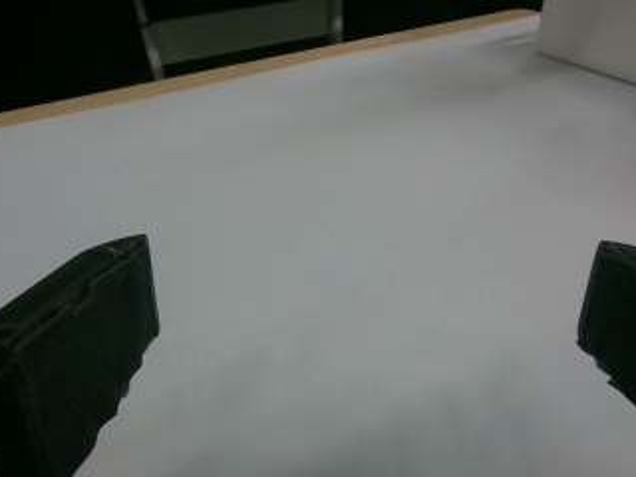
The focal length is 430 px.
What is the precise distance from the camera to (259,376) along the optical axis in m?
0.173

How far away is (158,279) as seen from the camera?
0.217 meters

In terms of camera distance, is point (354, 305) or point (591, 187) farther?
point (591, 187)

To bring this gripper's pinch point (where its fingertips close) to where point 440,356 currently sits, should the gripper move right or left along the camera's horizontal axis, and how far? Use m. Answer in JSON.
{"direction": "right", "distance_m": 0.038}

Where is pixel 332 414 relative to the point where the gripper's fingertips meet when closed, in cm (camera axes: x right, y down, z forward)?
(-0.7, 5.8, 4.6)

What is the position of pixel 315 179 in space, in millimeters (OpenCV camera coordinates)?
(-2, -38, 281)

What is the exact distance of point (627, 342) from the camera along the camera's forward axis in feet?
0.254

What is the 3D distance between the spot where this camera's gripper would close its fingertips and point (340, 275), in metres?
0.102

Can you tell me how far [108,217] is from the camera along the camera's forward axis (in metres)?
0.259

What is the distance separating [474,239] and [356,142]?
0.127m

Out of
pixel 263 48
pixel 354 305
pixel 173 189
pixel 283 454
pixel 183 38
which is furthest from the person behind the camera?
pixel 263 48

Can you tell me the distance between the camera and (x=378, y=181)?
0.276 metres

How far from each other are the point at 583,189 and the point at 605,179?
0.022 meters

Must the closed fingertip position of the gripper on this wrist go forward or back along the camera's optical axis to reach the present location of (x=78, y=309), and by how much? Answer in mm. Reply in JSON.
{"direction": "back", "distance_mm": 48}

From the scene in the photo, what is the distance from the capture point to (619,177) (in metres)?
0.269

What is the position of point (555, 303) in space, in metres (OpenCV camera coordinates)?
(0.109, 0.030, 0.195)

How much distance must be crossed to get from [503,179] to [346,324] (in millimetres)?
154

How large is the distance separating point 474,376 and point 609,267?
10.1 centimetres

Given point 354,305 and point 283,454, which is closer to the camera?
point 283,454

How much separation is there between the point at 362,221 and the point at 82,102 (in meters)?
0.344

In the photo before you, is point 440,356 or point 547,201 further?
point 547,201

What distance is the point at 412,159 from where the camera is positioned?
0.295 m

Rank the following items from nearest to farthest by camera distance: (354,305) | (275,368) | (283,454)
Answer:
(283,454) → (275,368) → (354,305)

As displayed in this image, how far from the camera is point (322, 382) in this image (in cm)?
17.0

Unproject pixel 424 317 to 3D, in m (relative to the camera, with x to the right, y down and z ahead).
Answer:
(0.048, 0.035, 0.192)

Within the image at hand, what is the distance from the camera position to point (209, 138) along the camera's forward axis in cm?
33.2
